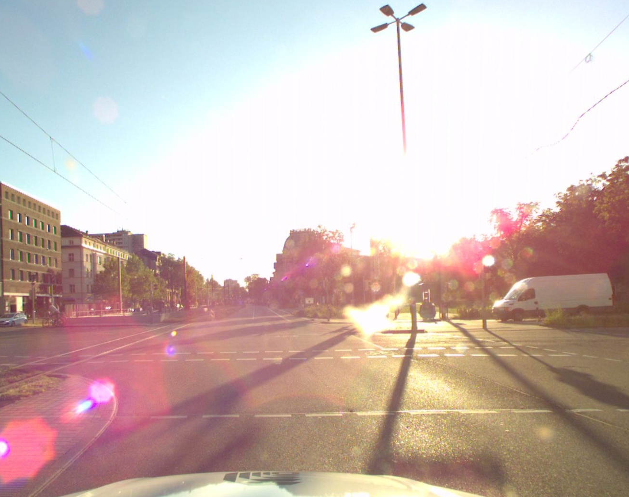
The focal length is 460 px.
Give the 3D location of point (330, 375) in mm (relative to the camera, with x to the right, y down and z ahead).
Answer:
(279, 2573, 9436)

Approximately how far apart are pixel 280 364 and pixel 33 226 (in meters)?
79.4

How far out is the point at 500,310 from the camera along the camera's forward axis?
31.1 meters

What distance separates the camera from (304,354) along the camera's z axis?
13.0 metres

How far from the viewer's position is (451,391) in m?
7.76

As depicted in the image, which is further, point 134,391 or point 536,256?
point 536,256

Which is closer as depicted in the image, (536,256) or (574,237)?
(574,237)

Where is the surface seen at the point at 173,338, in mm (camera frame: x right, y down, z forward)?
(-6397, 3956, 19874)

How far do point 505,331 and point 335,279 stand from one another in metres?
30.3

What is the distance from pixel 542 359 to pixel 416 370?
393 cm

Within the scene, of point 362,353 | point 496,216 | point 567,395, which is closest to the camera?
point 567,395

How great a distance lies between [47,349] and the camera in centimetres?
1567

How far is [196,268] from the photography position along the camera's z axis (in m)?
54.4

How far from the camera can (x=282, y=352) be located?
13.8 m

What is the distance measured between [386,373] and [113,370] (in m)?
6.21

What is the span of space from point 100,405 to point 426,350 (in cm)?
978

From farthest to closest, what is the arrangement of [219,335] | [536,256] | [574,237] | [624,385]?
1. [536,256]
2. [574,237]
3. [219,335]
4. [624,385]

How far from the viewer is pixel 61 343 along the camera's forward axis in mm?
18113

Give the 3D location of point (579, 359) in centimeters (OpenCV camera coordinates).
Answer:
(638, 275, 1215)

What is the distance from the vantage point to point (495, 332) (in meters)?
20.0

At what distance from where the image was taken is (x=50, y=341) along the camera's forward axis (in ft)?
62.9

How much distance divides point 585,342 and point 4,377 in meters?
16.8

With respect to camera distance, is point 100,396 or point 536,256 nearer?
point 100,396
